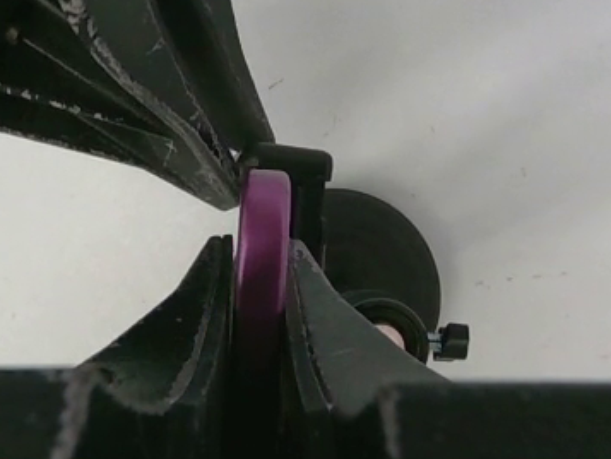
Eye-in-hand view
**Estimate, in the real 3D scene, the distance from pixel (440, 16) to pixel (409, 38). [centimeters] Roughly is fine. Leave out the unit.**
2

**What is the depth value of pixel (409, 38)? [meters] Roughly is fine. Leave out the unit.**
0.37

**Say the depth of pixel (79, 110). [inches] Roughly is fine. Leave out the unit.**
6

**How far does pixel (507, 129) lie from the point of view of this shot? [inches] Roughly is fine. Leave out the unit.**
15

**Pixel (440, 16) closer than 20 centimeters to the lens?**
no

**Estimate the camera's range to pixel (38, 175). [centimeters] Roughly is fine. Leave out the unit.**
36

